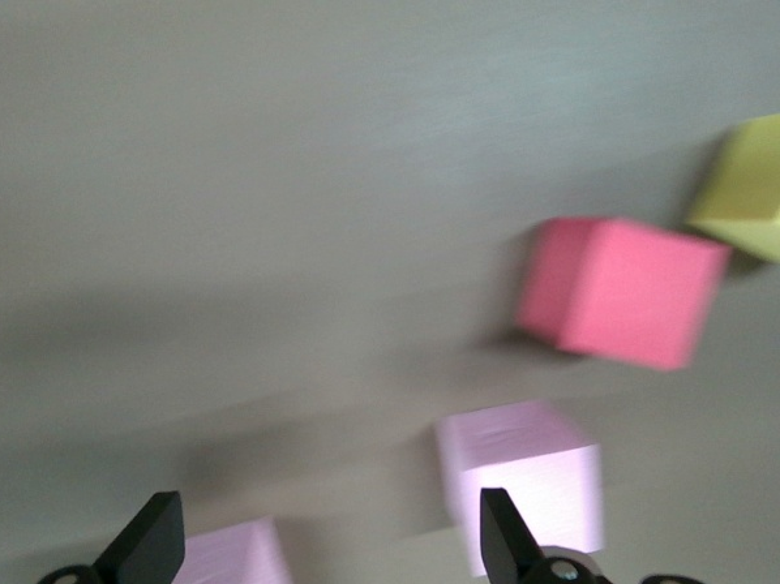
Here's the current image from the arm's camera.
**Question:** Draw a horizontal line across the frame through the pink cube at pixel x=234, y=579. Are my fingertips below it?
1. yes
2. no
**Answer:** 2

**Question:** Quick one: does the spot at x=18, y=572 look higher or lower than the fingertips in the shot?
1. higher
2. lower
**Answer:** 2

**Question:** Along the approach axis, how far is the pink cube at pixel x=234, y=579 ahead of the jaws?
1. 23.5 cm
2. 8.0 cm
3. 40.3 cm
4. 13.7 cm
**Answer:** 2

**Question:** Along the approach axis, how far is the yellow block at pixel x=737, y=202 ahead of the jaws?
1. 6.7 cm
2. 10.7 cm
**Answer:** 2

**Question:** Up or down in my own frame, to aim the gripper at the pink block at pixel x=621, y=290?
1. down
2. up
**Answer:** 2

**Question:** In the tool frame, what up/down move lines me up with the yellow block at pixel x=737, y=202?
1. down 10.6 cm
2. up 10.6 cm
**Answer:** 2

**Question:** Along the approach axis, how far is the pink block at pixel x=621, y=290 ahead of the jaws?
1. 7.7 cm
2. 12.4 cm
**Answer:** 1

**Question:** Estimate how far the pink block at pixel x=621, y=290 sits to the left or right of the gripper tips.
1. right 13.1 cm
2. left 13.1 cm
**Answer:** 1

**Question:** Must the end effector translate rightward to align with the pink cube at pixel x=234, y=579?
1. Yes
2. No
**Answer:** 2

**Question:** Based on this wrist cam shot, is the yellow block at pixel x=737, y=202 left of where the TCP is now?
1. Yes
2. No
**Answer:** 2

